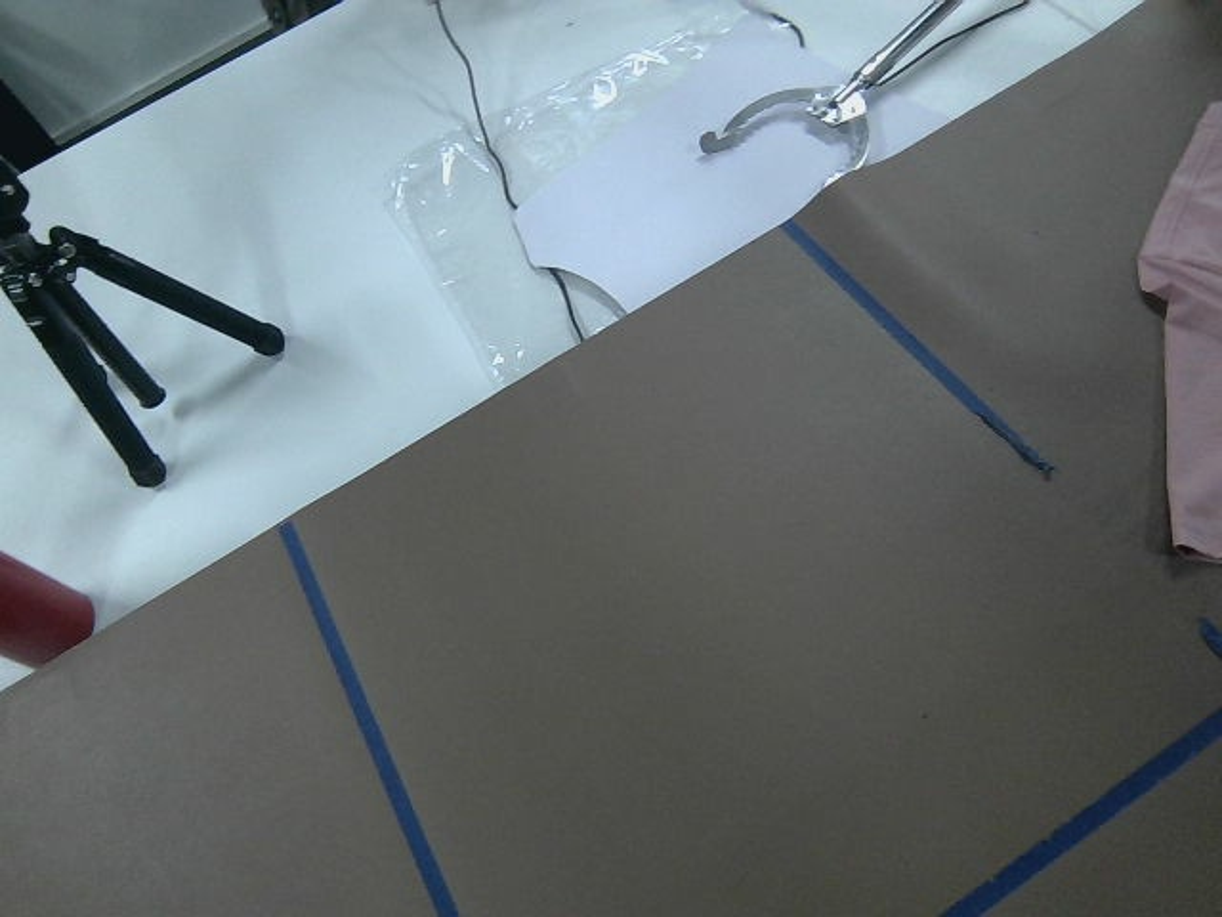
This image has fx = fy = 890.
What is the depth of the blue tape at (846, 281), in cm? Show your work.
Physical size ≈ 25.0 cm
Edges: (784, 223), (1049, 474)
Size in pixels = √((1049 − 784)² + (474 − 223)²) = 365 px
Depth = focal length × physical size / size in pixels = 890 × 25.0 / 365 = 61.0 cm
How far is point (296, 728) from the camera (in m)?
0.522
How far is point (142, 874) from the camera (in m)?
0.497
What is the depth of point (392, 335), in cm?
79.3
